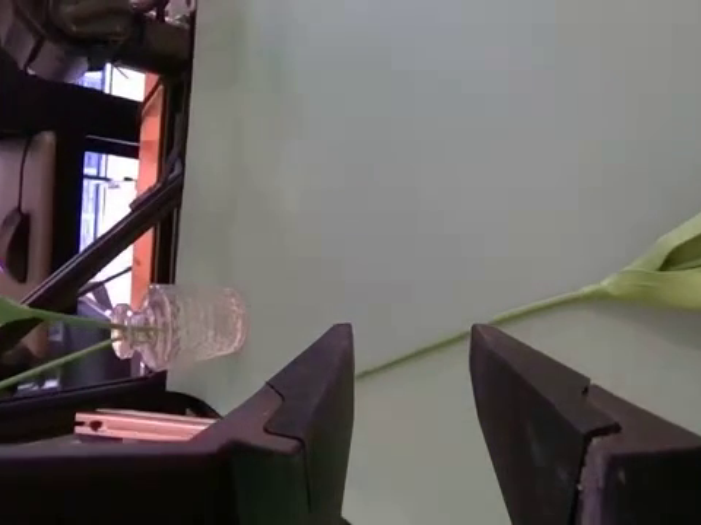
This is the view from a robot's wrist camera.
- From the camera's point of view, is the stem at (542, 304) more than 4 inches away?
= Yes.
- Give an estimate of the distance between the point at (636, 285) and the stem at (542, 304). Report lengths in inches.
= 1.9
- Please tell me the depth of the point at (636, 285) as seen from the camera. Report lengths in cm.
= 20.1
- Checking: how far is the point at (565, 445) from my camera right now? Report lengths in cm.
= 6.3
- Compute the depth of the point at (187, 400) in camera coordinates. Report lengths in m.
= 0.519
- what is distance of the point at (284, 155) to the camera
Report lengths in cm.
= 39.3
